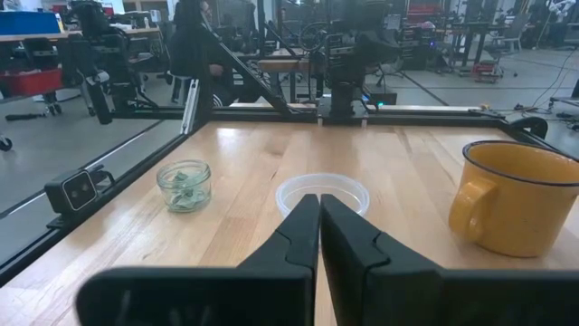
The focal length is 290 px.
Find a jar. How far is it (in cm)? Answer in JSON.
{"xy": [184, 177], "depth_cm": 42.1}
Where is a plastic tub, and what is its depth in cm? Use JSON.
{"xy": [318, 184], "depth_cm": 37.8}
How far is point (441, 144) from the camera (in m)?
0.60
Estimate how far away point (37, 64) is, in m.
2.88
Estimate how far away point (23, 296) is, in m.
0.28
